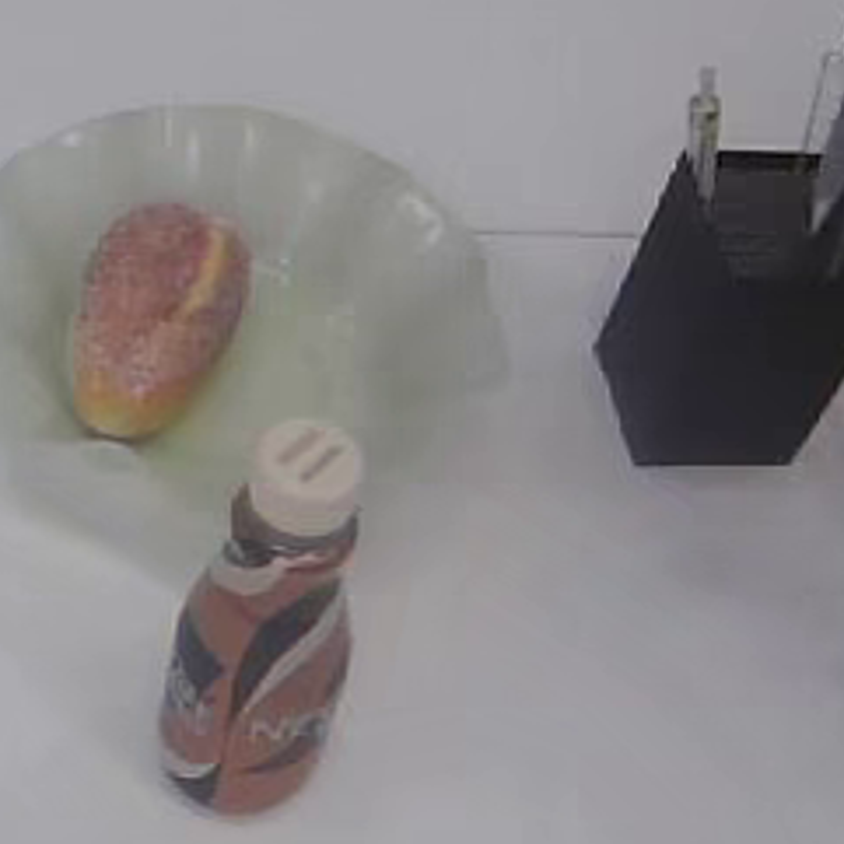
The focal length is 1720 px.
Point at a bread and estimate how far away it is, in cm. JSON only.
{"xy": [166, 274], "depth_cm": 66.0}
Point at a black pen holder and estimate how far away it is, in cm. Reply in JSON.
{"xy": [744, 316], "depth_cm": 64.6}
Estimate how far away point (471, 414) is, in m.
0.722
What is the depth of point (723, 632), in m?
0.672
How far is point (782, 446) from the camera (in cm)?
71.7
